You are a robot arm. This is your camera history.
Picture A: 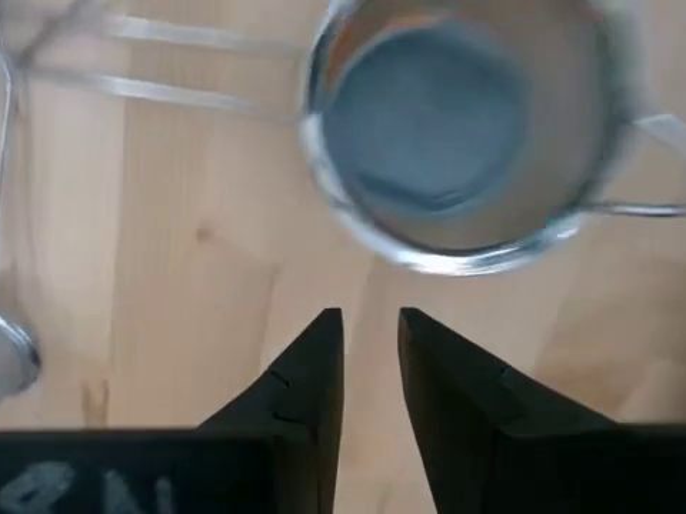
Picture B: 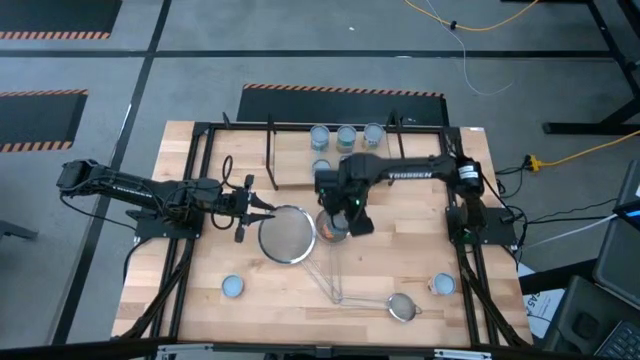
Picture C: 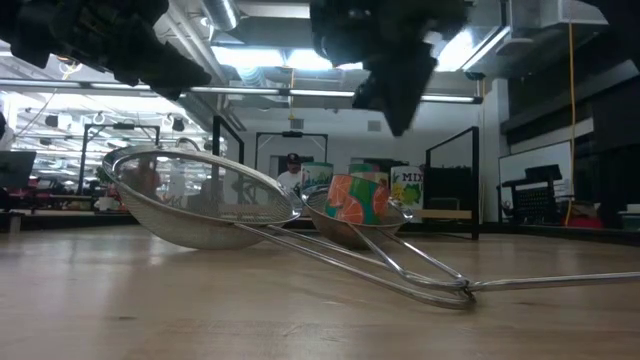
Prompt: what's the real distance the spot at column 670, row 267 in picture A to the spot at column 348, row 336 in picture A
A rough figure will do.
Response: 149 mm

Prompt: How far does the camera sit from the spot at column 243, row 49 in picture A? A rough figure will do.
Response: 206 mm

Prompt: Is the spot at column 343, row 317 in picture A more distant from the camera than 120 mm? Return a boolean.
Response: true

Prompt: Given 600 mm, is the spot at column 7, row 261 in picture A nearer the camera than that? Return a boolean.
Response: true

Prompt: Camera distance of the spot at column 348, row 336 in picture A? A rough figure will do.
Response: 241 mm

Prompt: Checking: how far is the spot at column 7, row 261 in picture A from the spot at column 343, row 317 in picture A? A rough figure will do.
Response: 202 mm

